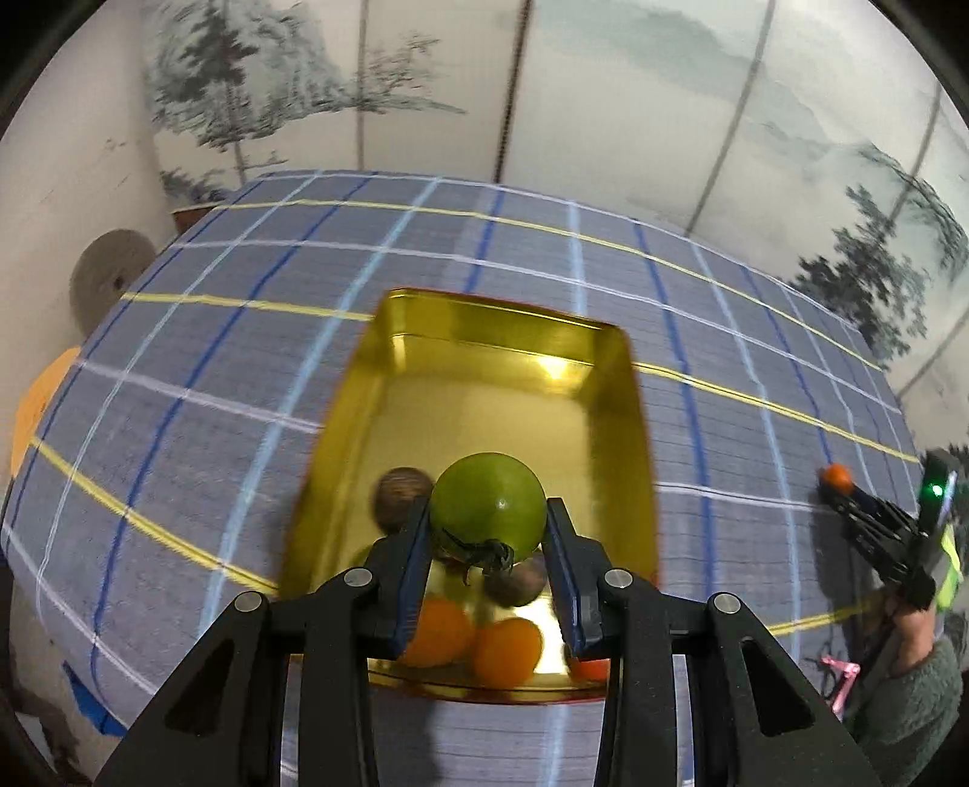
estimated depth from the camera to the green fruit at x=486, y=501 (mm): 96
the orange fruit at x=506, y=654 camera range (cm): 15
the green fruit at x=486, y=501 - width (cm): 3
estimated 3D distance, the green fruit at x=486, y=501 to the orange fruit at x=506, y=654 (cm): 10
